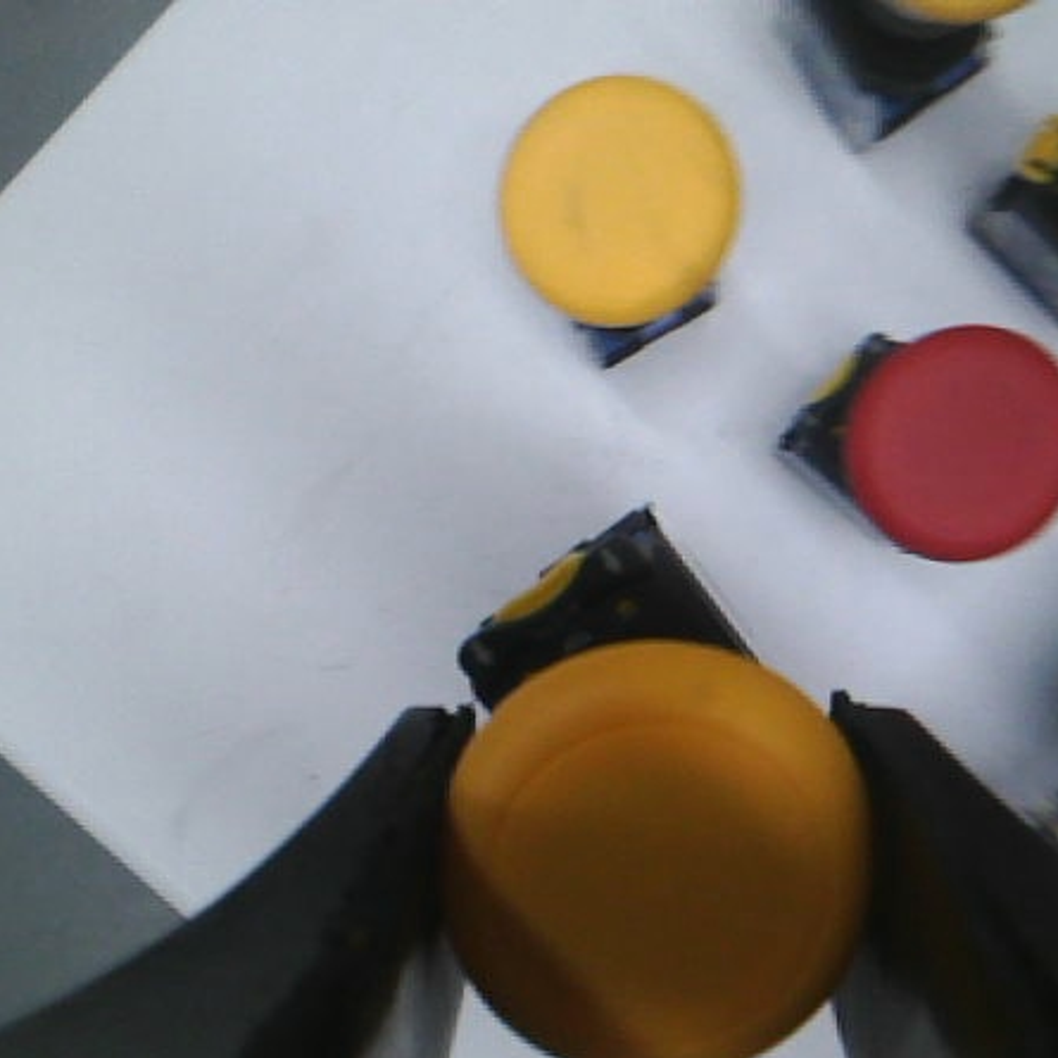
1. If a printer prints this photo starting from its top edge, which of the yellow button seen at (621, 184) or the red button seen at (964, 438) gets printed first?
the yellow button
2. Would the claim 'the yellow button seen at (621, 184) sits to the left of the red button seen at (964, 438) from the camera's view' be accurate?
yes
3. Reading the image from left to right, which do you come to first, the yellow button seen at (621, 184) or the red button seen at (964, 438)?
the yellow button
